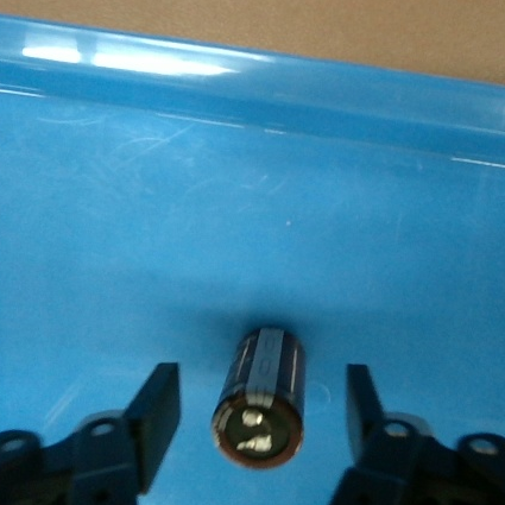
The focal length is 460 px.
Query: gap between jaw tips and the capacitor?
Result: Estimated at 0.021 metres.
